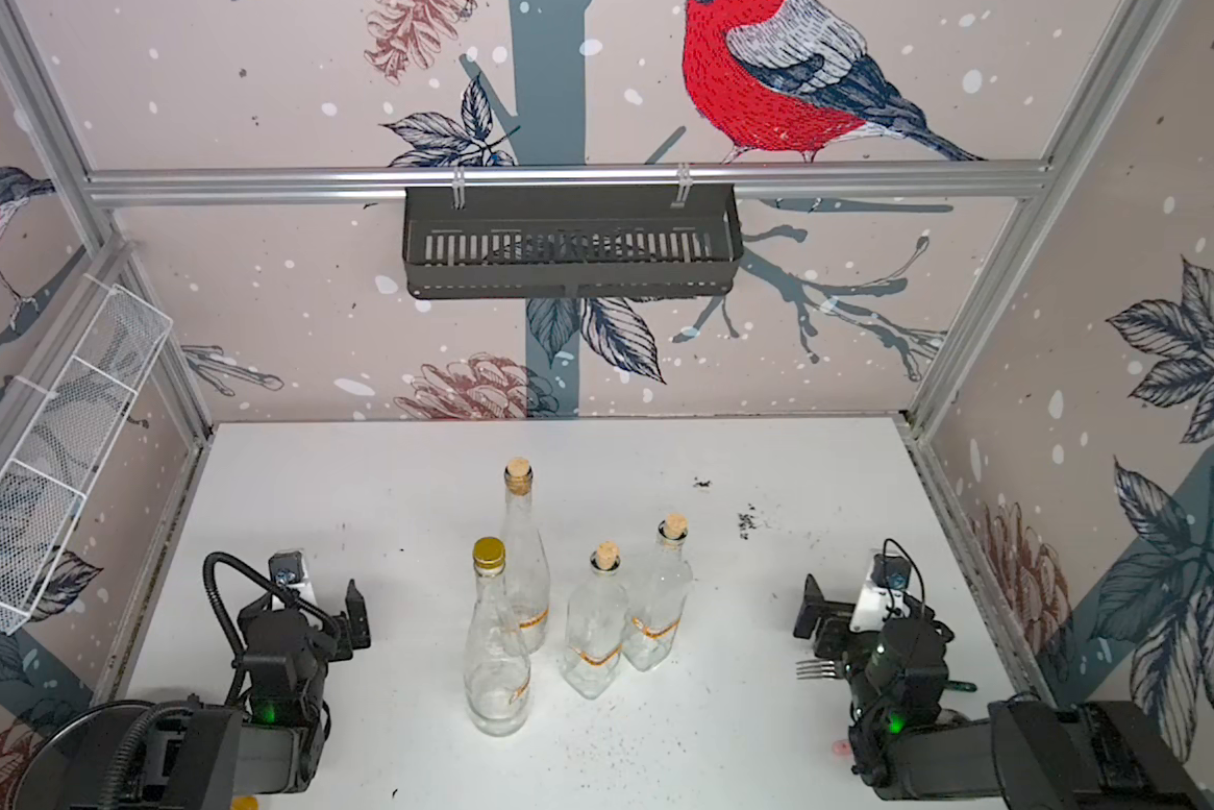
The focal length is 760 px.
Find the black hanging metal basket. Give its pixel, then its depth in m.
(460, 242), 0.952 m
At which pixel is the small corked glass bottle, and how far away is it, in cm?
(592, 656), 85.0 cm
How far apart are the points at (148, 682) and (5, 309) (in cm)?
47.2
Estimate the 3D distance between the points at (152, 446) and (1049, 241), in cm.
128.7
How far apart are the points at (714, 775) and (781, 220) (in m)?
0.715
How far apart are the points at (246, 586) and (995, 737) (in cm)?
65.5
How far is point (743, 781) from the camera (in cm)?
88.0
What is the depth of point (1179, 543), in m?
0.749
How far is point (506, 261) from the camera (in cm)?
106.7
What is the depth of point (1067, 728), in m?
0.529
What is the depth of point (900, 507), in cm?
112.4
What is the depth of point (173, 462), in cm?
122.7
